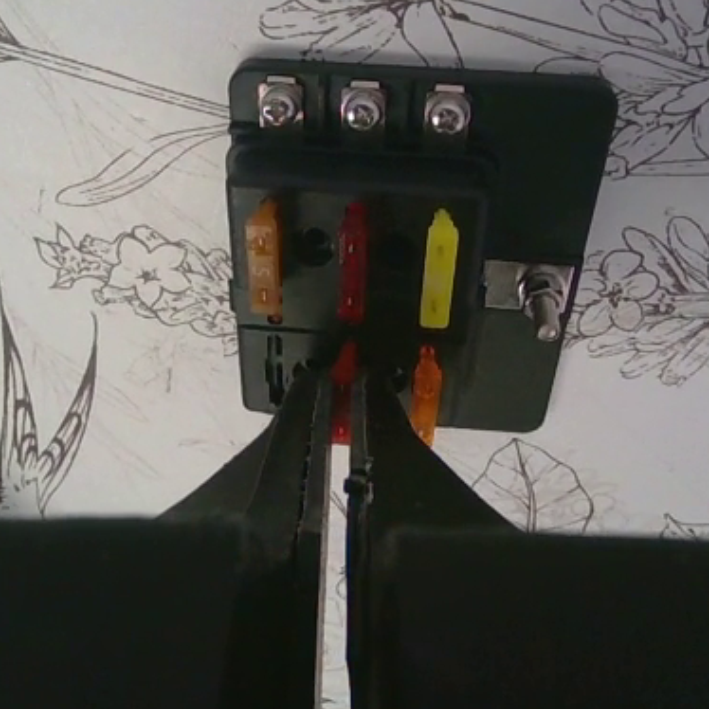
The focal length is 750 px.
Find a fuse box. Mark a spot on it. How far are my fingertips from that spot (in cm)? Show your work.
Where the fingertips would meet: pixel (320, 388), depth ≈ 14.9 cm
Fuse box: pixel (412, 203), depth ≈ 13.5 cm
Forward = object depth - fingertip depth = 13.5 - 14.9 = -1.4 cm
Right of the fingertips ≈ 1.7 cm
Down from the fingertips ≈ -3.5 cm
Straight-line distance = √(forward² + right² + down²) = √((-1.4)² + 1.7² + (-3.5)²) = 4.1 cm
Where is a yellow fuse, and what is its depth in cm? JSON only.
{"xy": [442, 236], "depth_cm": 13.5}
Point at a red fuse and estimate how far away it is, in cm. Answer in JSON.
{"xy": [353, 232], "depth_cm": 13.6}
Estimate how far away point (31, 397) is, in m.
0.193
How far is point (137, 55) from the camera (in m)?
0.140
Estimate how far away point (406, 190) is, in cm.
13.3
